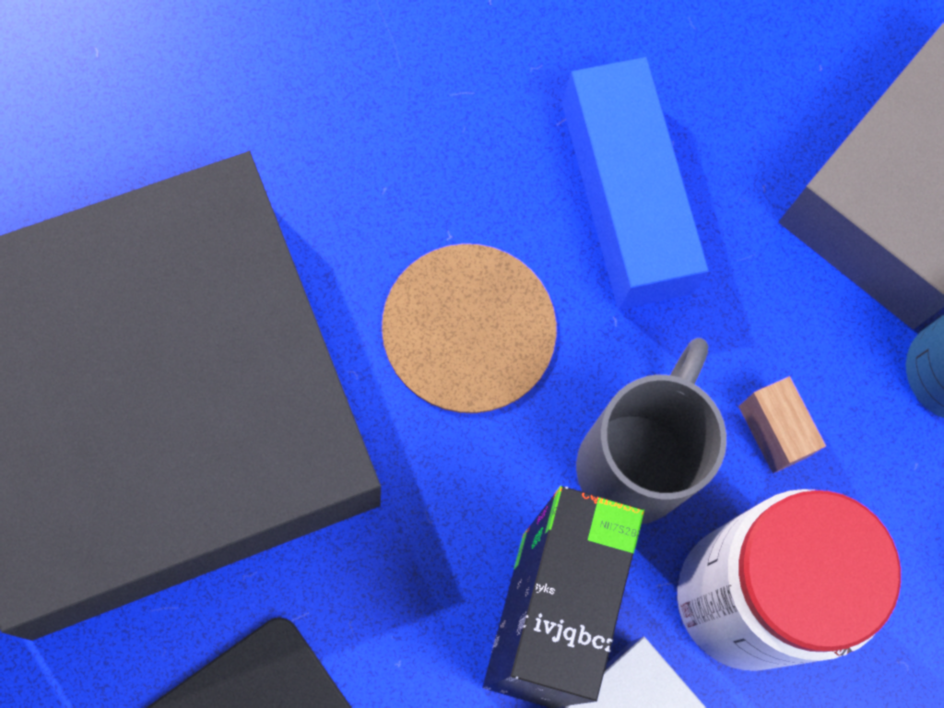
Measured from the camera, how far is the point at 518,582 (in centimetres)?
74.8

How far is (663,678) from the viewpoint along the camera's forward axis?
768 millimetres

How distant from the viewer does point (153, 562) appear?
734 mm

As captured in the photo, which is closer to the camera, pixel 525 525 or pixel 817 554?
pixel 817 554

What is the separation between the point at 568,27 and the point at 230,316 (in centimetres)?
29.5

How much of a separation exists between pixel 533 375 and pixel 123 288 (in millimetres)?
236

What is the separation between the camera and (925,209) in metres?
0.820

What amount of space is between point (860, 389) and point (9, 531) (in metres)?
0.485

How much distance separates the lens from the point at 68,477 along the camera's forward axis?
2.433 feet

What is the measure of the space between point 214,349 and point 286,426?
56 mm

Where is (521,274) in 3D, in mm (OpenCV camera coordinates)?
(29, -47, 854)

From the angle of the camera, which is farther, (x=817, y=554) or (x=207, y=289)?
(x=207, y=289)

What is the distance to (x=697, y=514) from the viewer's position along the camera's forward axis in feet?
2.720

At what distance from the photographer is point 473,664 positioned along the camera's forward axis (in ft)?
2.622

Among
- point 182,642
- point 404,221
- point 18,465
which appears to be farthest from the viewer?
point 404,221

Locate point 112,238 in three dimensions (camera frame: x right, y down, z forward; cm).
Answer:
(-19.3, -6.2, 77.6)

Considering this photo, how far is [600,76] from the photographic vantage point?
84.5 centimetres
